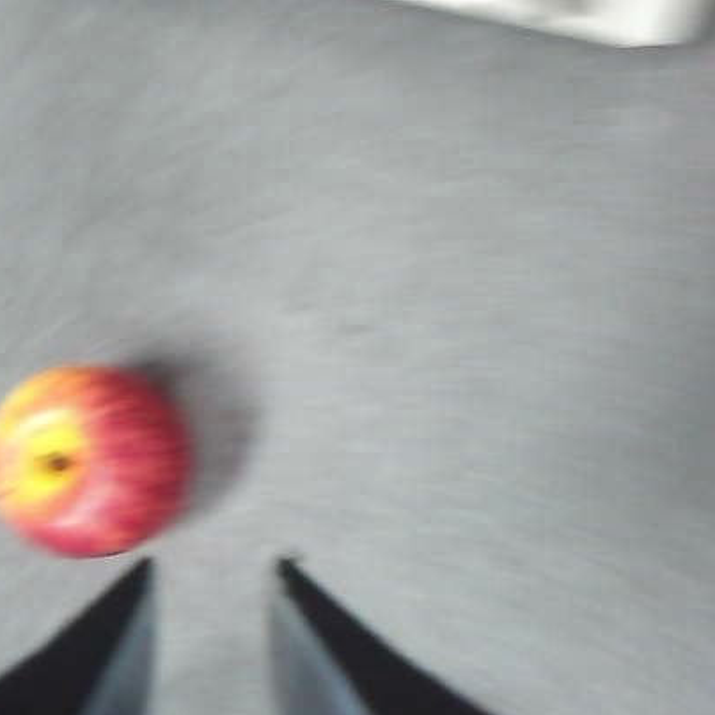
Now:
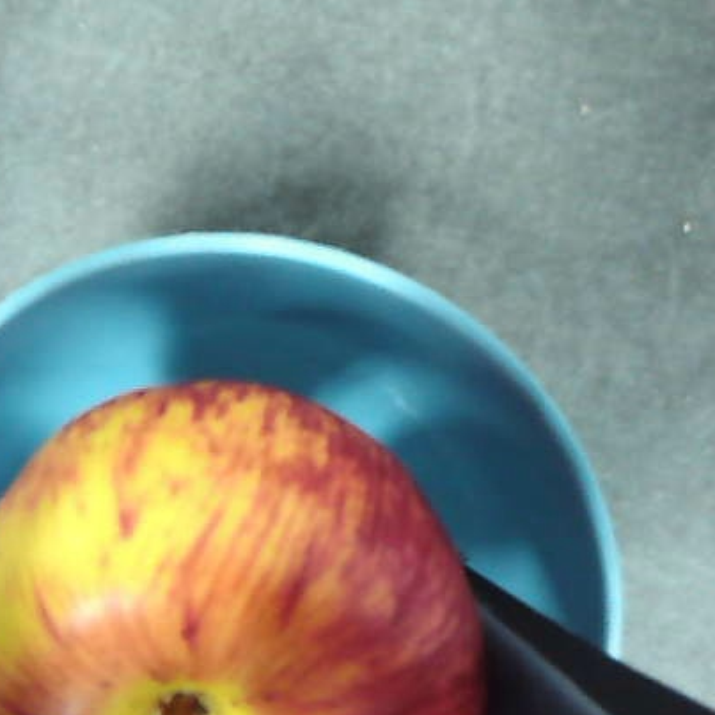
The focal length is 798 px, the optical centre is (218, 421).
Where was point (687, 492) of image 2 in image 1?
out of view
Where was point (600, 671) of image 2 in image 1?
on the gripper
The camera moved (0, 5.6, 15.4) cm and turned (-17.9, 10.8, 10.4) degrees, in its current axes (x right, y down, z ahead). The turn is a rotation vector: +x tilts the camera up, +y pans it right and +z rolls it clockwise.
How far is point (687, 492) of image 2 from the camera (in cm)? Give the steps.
Match in image 1: out of view, so can't triangulate
Estimated depth ≈ 17.0 cm
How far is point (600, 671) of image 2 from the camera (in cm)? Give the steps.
Match in image 1: it moves with the camera, so can't triangulate
Estimated depth ≈ 9.3 cm
